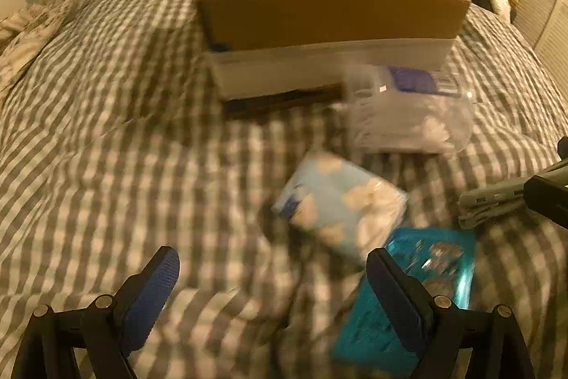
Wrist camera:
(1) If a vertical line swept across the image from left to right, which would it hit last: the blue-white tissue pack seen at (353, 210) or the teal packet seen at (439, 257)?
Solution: the teal packet
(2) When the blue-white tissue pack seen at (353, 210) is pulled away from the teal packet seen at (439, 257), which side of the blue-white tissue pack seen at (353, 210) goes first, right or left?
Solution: left
